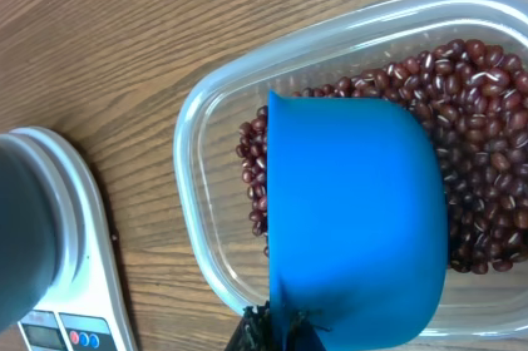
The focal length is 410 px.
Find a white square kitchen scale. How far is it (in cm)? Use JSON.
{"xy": [77, 326], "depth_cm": 35.0}
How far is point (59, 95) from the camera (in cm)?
34.1
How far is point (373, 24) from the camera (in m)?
0.136
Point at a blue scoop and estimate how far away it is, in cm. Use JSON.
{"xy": [358, 240], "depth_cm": 10.8}
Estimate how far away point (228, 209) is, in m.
0.272
